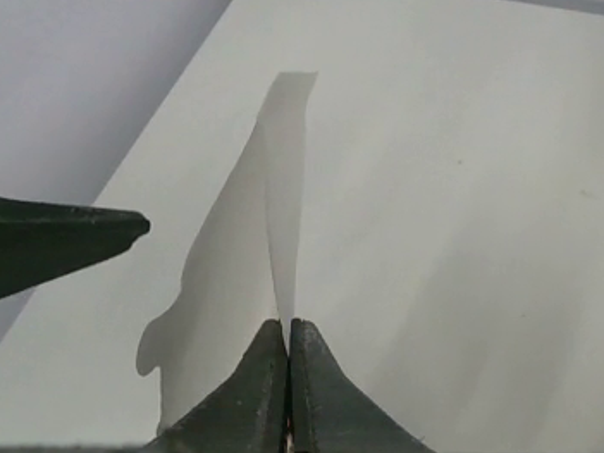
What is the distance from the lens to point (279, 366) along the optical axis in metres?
0.11

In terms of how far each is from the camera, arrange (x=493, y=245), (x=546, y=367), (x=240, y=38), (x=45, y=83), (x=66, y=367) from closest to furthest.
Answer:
1. (x=546, y=367)
2. (x=493, y=245)
3. (x=66, y=367)
4. (x=45, y=83)
5. (x=240, y=38)

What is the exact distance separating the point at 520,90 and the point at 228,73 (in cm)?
30.8

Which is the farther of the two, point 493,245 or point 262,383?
point 493,245

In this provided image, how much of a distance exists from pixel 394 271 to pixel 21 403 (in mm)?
370

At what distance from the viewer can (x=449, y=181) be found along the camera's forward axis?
578 mm

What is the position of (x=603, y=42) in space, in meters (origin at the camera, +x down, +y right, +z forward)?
(-0.160, 0.262, 0.593)

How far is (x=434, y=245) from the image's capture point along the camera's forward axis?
1.817 feet

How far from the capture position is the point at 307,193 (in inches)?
24.55

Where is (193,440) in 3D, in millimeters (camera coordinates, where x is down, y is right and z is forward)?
(27, -14, 83)

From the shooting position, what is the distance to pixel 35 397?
61.8cm

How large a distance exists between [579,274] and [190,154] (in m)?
0.39

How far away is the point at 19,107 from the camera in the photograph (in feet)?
2.14

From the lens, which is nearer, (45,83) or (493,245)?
(493,245)

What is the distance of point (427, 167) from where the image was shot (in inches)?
23.31

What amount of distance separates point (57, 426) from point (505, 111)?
48.6cm

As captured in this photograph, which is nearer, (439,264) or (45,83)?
(439,264)

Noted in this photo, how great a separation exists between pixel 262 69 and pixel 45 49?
0.710 feet

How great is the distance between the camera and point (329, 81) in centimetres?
67.8

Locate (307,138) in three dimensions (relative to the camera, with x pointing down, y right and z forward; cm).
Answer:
(-8.4, 0.5, 65.3)

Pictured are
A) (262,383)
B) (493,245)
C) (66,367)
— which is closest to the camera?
(262,383)

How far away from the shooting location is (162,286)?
62.8cm

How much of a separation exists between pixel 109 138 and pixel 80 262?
60.4 centimetres
